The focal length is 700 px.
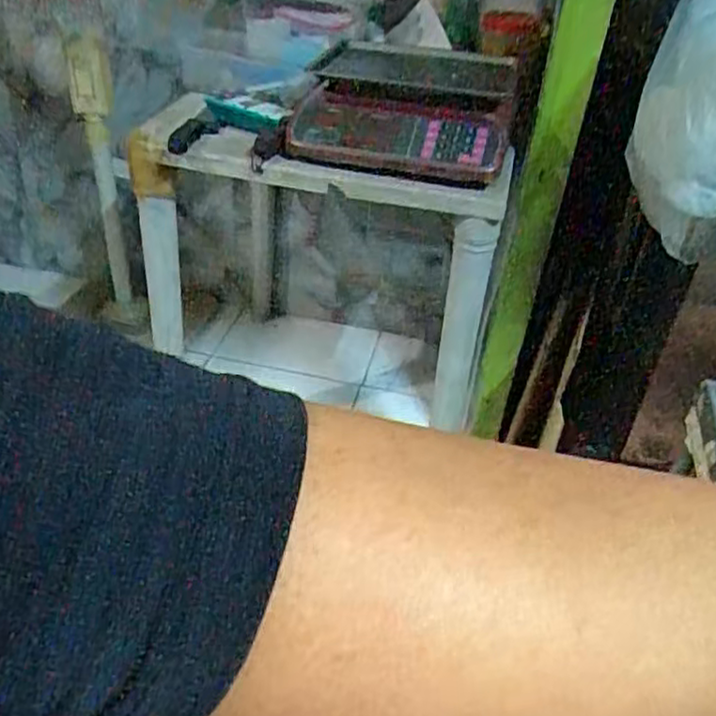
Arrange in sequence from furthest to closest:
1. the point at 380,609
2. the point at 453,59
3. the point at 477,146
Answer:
1. the point at 453,59
2. the point at 477,146
3. the point at 380,609

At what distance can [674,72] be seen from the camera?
899 millimetres

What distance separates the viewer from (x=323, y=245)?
72.13 inches

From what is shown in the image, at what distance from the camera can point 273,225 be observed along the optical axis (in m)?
1.773

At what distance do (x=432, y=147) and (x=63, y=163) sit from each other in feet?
3.347

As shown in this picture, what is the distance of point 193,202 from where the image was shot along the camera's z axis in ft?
5.951

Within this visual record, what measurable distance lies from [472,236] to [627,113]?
0.293m

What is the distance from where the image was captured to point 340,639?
11.8 cm

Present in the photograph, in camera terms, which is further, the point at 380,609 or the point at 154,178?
the point at 154,178

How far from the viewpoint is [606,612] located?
0.133 meters

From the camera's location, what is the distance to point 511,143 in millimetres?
1084

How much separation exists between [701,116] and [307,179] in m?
0.532

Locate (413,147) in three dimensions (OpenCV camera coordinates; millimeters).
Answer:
(82, -309, 1029)

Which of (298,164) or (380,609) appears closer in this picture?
(380,609)

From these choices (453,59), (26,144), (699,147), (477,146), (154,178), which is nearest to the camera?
(699,147)

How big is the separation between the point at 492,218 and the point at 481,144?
0.357ft

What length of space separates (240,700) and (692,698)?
8.3cm

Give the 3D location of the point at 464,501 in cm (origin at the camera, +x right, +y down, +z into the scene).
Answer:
(2.1, 2.8, 13.7)

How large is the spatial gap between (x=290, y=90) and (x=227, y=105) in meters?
0.145

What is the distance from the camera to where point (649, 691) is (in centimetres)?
12.8

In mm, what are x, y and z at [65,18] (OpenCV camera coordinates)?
(-591, -686, 1412)

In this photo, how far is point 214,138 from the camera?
106.7 centimetres

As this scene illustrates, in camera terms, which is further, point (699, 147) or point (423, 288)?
point (423, 288)
